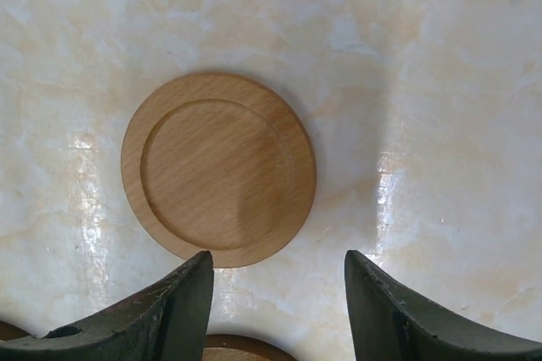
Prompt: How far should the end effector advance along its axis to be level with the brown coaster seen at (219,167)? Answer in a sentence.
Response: To be level with the brown coaster seen at (219,167), the gripper must still advance 4.3 centimetres.

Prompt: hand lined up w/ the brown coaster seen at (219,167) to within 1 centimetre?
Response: No

